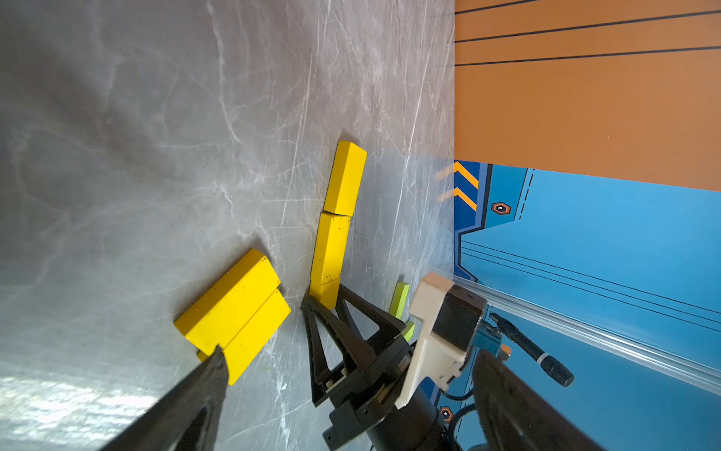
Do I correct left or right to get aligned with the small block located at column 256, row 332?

Easy: left.

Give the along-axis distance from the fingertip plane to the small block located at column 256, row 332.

Around 6.3 cm to go.

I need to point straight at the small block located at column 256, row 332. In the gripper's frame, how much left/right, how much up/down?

It's 6.7 cm left and 5.7 cm down in the gripper's frame.

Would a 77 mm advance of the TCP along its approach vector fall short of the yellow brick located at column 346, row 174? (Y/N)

Y

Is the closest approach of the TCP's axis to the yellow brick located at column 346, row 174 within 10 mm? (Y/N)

N

